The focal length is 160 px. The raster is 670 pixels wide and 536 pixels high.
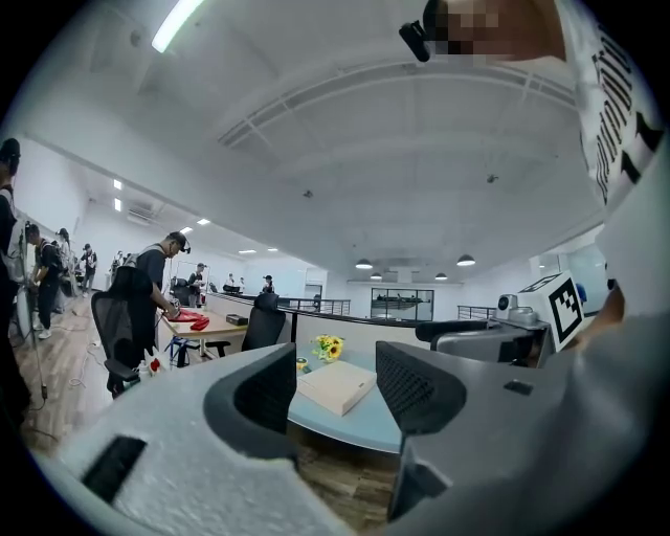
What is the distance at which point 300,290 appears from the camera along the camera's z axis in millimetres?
5727

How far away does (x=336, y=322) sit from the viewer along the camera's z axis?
1.26m

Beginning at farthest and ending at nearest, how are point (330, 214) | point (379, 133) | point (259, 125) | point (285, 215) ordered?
point (330, 214)
point (285, 215)
point (379, 133)
point (259, 125)

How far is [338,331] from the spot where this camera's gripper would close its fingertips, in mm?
1233

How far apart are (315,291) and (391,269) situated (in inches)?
133.46

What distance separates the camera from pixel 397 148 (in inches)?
85.34

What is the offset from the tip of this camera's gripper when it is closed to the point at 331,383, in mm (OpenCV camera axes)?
(-15, 456, 469)

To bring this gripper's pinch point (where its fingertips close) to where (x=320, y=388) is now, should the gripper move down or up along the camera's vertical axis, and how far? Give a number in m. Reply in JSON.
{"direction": "down", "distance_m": 0.442}

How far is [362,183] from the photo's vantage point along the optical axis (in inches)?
124.38

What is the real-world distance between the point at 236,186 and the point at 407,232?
4.90m

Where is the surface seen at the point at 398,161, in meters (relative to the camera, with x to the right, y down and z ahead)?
(1.190, -1.882, 2.449)

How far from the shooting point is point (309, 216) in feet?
14.05

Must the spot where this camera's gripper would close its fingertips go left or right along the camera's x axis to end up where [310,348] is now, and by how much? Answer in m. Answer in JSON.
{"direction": "left", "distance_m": 0.183}

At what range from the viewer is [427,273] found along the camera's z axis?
6508mm

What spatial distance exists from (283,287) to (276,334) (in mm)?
4811

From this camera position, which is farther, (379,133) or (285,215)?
(285,215)

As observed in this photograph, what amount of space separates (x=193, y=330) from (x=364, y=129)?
323.2cm

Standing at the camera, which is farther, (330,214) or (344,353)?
(330,214)

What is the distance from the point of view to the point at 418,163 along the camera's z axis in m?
2.40

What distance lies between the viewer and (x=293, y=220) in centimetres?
382.7

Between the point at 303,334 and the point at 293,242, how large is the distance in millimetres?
2989

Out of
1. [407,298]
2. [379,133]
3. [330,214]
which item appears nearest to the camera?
[379,133]

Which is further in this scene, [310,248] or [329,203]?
[310,248]

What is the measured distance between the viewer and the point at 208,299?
1.99m

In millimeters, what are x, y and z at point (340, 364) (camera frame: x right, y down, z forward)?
(42, 547, 774)

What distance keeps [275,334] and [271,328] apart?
83mm

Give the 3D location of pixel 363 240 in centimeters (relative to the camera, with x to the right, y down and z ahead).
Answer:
(114.1, -91.3, 572.8)
